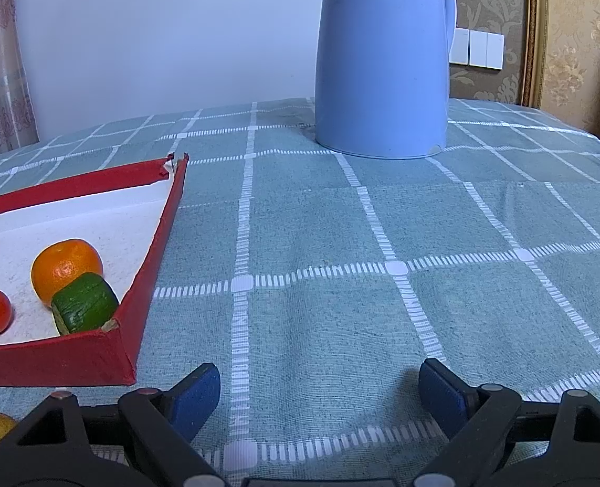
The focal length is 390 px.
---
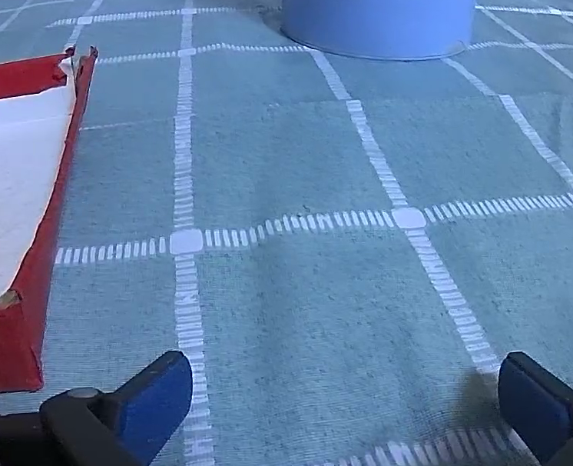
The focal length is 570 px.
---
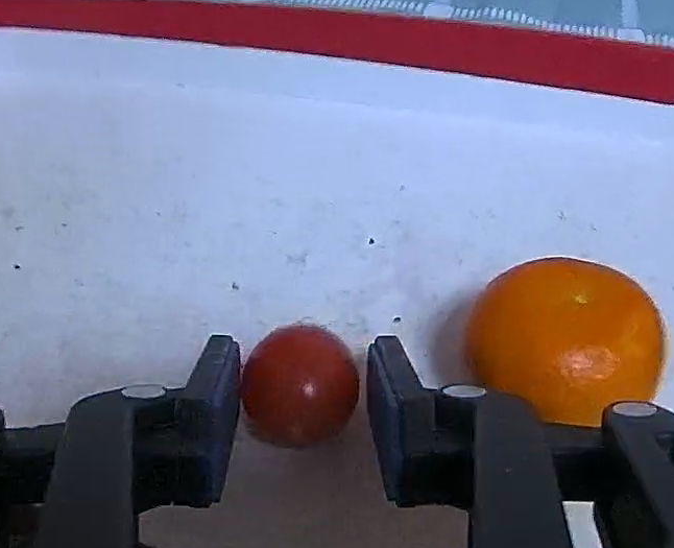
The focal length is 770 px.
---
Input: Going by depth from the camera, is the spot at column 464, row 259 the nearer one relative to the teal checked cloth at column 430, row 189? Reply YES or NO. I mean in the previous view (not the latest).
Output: YES
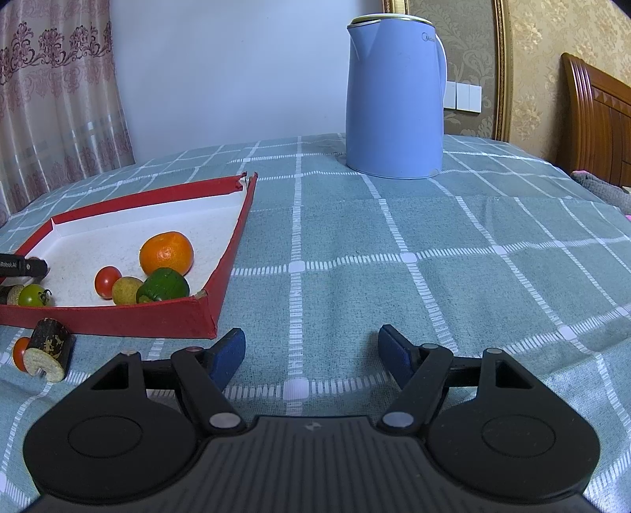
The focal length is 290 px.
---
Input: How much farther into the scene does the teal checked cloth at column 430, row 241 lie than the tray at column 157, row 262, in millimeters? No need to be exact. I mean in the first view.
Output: Roughly 41 millimetres farther from the camera.
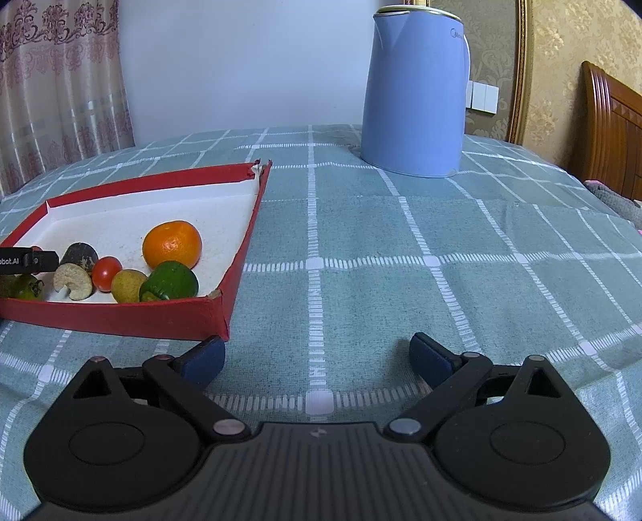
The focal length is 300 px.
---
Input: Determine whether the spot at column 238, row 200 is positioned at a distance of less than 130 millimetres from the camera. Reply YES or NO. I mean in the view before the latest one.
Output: NO
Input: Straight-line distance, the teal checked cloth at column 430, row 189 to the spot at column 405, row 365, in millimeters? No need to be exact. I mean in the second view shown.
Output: Estimated: 96 millimetres.
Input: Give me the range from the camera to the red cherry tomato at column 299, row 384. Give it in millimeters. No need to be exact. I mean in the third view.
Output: The camera is 141 millimetres from the red cherry tomato at column 299, row 384.
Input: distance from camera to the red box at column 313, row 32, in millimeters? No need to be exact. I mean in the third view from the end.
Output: The depth is 254 millimetres.
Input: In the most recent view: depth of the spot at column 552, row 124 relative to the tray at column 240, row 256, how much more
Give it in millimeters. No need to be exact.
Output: 492 millimetres more distance.
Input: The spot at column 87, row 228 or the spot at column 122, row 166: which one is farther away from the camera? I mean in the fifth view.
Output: My answer is the spot at column 122, row 166.
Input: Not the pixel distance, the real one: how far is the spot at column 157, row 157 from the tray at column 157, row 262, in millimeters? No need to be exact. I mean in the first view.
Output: I'd say 243 millimetres.
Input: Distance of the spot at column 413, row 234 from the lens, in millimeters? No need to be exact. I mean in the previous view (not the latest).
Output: 241 millimetres.
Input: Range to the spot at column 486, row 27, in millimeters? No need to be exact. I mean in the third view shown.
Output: Around 236 millimetres.
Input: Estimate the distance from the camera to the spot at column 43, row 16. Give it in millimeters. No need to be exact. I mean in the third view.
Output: Its depth is about 279 millimetres.
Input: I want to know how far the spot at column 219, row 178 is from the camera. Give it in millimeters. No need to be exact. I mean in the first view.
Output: It's 335 millimetres away.
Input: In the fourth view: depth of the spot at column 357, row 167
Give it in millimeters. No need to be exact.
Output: Around 385 millimetres.
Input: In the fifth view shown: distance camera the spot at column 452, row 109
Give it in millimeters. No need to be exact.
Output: It's 302 millimetres away.
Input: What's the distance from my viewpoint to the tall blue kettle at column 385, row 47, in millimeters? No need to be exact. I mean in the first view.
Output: Maybe 316 millimetres.
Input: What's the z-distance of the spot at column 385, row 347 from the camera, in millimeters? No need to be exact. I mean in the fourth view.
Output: Roughly 124 millimetres from the viewpoint.
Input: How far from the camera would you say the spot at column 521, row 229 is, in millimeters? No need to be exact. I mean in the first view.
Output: 242 millimetres, roughly.
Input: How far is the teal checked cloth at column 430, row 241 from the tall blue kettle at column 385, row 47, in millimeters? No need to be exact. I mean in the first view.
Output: Roughly 195 millimetres.
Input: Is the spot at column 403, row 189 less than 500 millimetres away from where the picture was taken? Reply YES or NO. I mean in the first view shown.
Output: YES
